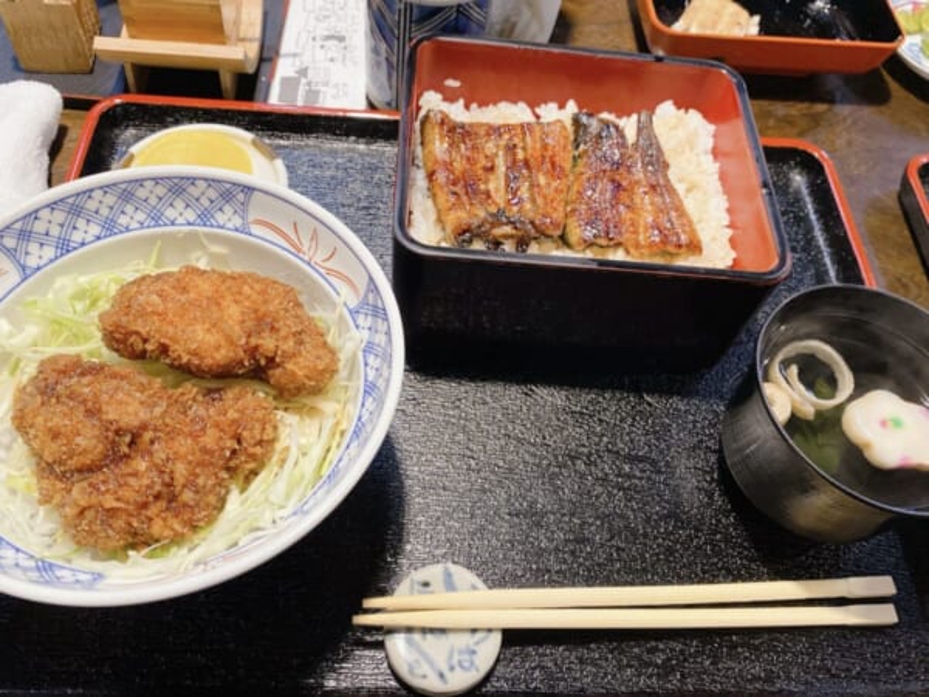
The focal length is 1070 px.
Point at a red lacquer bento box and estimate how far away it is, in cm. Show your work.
Position in the image: (586, 285)
Endpoints: (397, 199), (787, 248)
Apparent span = √((787 - 397)² + (248 - 199)²) = 393 px
Real span ≈ 17.4 cm
Depth = focal length · real span / apparent span = 1070 · 17.4 / 393 = 47.4 cm
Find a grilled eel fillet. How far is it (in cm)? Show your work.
Position in the image: (497, 178)
Endpoints: (423, 157), (564, 197)
Apparent span = √((564 - 423)² + (197 - 157)²) = 147 px
Real span ≈ 6.8 cm
Depth = focal length · real span / apparent span = 1070 · 6.8 / 147 = 49.5 cm
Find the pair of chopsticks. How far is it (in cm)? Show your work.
Position in the image: (637, 604)
Endpoints: (353, 618), (892, 604)
Apparent span = √((892 - 353)² + (618 - 604)²) = 539 px
Real span ≈ 21.1 cm
Depth = focal length · real span / apparent span = 1070 · 21.1 / 539 = 41.9 cm
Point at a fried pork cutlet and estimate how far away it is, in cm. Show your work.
Position in the image: (137, 448)
Endpoints: (22, 436), (267, 460)
Apparent span = √((267 - 22)² + (460 - 436)²) = 246 px
Real span ≈ 8.8 cm
Depth = focal length · real span / apparent span = 1070 · 8.8 / 246 = 38.3 cm
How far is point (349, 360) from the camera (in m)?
0.414
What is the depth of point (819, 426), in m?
0.456
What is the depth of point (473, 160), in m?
0.501
